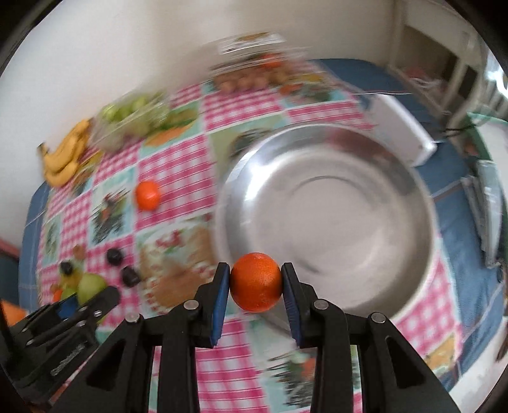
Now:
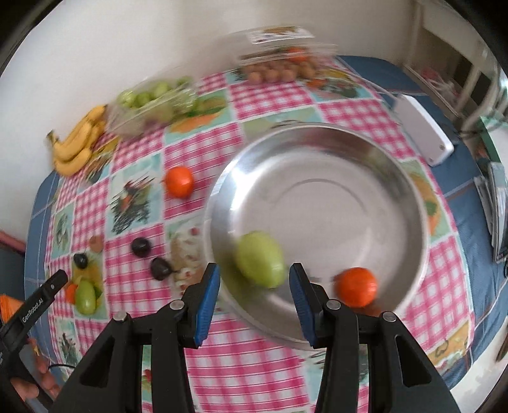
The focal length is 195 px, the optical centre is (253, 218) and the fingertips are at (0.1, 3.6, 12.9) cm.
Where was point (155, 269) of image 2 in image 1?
[127, 277]
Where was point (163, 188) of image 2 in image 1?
[136, 201]
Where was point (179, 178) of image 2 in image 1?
[146, 192]
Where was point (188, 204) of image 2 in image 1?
[156, 216]
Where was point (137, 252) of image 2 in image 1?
[112, 261]
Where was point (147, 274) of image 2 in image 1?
[119, 282]
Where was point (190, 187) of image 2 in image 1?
[157, 201]
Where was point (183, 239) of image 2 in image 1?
[150, 250]
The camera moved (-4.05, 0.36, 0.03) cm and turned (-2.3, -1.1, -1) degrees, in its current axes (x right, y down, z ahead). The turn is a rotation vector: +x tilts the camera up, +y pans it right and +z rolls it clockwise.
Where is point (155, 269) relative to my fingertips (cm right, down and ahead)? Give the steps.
In image 1: (127, 277)
Lens distortion: too large to triangulate
Estimated depth ≈ 19.1 cm
Right of the camera ≈ -10.7 cm
Down from the camera ≈ 5.6 cm
From the fingertips = (right, down, depth) - fingertips = (-10.7, 5.6, 19.1) - (0.1, 3.6, 12.9) = (-10.8, 2.0, 6.2) cm
Between the fingers? no
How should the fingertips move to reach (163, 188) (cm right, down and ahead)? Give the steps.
In image 1: (136, 201)
Lens distortion: too large to triangulate
Estimated depth ≈ 24.5 cm
Right of the camera ≈ -12.2 cm
Down from the camera ≈ -4.1 cm
From the fingertips = (right, down, depth) - fingertips = (-12.2, -4.1, 24.5) - (0.1, 3.6, 12.9) = (-12.3, -7.7, 11.6) cm
Between the fingers? no
